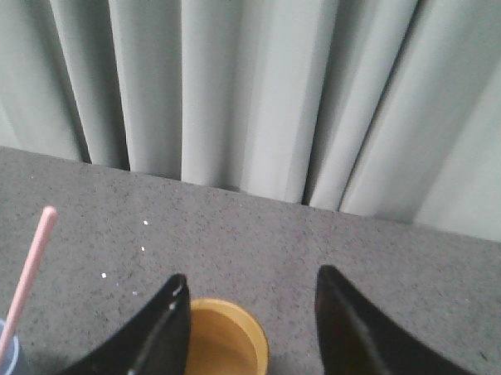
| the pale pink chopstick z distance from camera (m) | 0.241 |
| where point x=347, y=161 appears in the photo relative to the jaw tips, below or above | above |
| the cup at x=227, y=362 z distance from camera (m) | 0.316 |
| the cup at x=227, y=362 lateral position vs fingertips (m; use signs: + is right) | -0.021 |
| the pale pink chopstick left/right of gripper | left |
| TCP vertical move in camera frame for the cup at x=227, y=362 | down |
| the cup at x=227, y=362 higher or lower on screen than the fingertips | lower |
